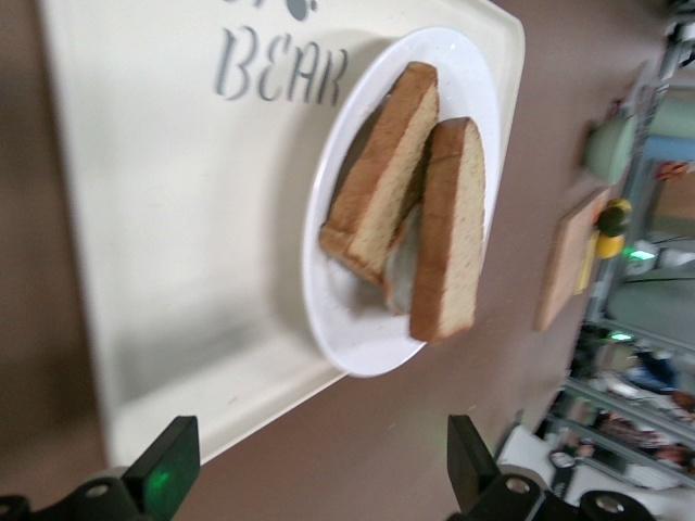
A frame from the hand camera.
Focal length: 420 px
The camera depth at the smaller slice near 380,174 is 8.7 inches.
The photo places the cream bear tray near 163,271 at a depth of 7.2 inches.
distance from the cream bear tray near 163,271 to the white plate near 348,326 is roughly 5.2 inches
Measured from the camera, the white plate near 348,326 is 11.1 inches away.
The estimated depth of the spot at 267,192 from the camera is 8.6 inches.
In camera coordinates, the spot at 84,344 has a depth of 6.6 inches.
